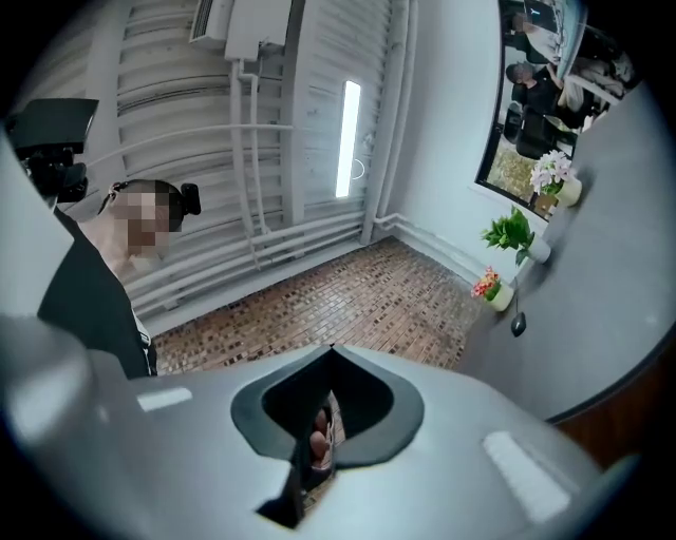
Q: Pixel (414, 262) from pixel (266, 351), distance in m? Round it.
A: Roughly 2.2 m
Q: Which is at less depth: pixel (344, 243) or pixel (349, 151)?
A: Pixel (349, 151)
Q: From pixel (391, 153), how far is pixel (227, 249) in m? Round it.
A: Roughly 2.3 m
Q: If you stretched a string from pixel (344, 243) straight to pixel (349, 151), how long would it be in m? Round it.
A: Roughly 1.3 m
Q: How far is pixel (266, 351) from me, looking through this camera in m? Round it.
A: Roughly 1.1 m
Q: From the camera, how far is pixel (227, 249) in m? Round it.
A: Roughly 1.3 m
